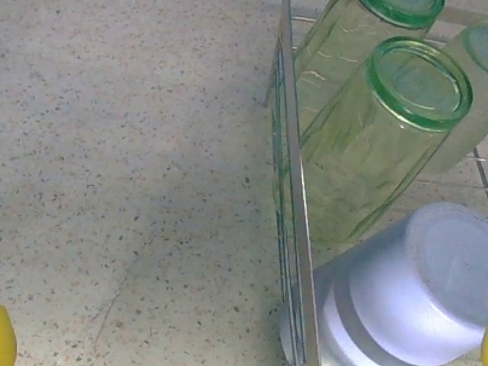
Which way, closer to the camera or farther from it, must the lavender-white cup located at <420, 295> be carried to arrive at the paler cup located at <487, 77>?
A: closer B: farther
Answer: B
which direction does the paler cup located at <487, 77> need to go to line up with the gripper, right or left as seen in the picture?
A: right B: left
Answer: B
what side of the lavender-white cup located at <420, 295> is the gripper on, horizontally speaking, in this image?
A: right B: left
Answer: B
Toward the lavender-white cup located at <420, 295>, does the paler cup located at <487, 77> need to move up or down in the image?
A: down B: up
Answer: A
